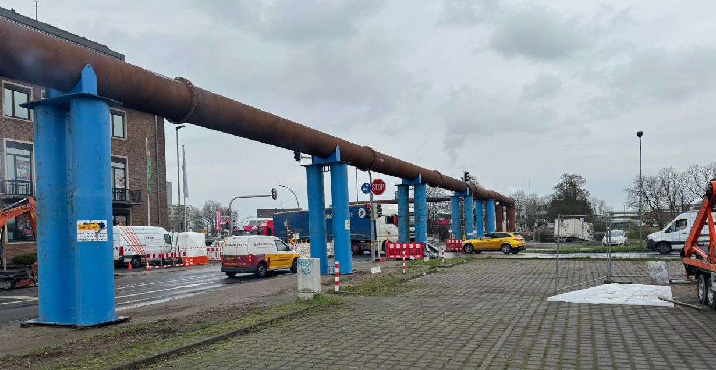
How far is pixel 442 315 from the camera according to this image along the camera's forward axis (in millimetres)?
10133

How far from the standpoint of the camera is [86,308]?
967 centimetres

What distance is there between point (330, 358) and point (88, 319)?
201 inches

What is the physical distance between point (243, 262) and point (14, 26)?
14.4 metres

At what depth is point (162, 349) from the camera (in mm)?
7391

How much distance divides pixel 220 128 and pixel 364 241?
26845 mm

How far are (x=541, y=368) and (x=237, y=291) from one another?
11.7 m

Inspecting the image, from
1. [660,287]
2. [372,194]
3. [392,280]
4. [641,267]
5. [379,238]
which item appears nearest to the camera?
[660,287]

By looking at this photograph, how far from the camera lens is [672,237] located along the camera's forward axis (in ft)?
91.5

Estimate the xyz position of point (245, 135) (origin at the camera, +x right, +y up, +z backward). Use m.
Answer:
(-3.16, 1.38, -15.44)

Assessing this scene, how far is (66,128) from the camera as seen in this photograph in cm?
1042

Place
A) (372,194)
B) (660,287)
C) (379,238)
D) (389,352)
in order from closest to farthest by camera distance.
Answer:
(389,352)
(660,287)
(372,194)
(379,238)

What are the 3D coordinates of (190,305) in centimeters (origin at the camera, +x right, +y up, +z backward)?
(-419, -300, -1373)

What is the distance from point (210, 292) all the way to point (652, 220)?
13.9m

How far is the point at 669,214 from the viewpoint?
16.1 meters

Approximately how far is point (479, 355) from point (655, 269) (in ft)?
32.1

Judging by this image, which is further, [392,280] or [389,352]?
[392,280]

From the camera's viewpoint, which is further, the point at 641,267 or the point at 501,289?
the point at 641,267

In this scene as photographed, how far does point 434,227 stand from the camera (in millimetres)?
79562

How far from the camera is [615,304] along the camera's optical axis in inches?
441

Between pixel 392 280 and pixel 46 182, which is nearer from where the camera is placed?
pixel 46 182

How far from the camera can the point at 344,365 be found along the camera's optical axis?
6.66m

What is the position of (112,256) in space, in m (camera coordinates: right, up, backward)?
(-4.50, -1.31, -10.09)
